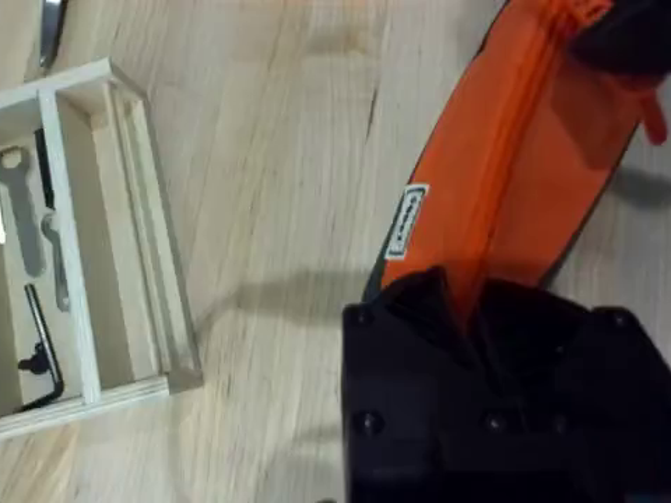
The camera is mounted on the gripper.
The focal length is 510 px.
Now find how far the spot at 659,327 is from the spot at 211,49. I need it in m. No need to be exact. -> 0.30 meters.
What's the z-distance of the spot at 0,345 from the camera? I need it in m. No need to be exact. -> 0.28 meters.
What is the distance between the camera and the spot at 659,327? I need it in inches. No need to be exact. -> 10 inches.
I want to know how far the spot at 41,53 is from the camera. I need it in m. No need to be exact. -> 0.33 meters.
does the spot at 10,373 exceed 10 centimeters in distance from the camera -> Yes.
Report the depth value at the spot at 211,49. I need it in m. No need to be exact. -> 0.32 meters.
